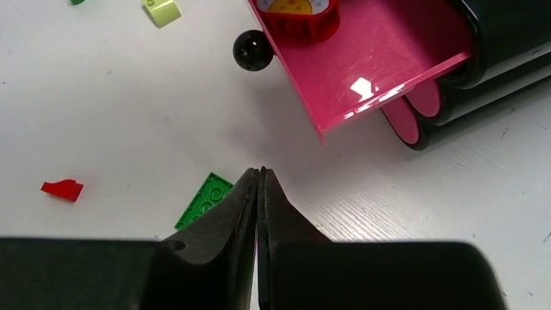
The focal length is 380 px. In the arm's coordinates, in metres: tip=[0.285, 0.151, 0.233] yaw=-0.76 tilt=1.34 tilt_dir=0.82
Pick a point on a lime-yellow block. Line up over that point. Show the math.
Lime-yellow block: at (163, 10)
Spot straight below the gripper: (283, 258)
Offset right in the image ≈ -0.143 m
Offset up in the image ≈ 0.286 m
Image right, in the arm's axes = (cos(yaw), sin(yaw)) = (cos(-0.76), sin(-0.76)) = (0.725, -0.689)
Image up, in the arm's axes = (-sin(yaw), cos(yaw)) = (0.689, 0.725)
Move = offset right × image right + offset up × image up = -0.143 × (0.725, -0.689) + 0.286 × (0.689, 0.725) = (0.093, 0.306) m
Goal = tip + move = (0.285, 0.151) + (0.093, 0.306) = (0.378, 0.457) m
Length of the move = √(0.093² + 0.306²) = 0.320 m
Lined up before the move (within 0.02 m)? 0.320 ≥ 0.02, so no
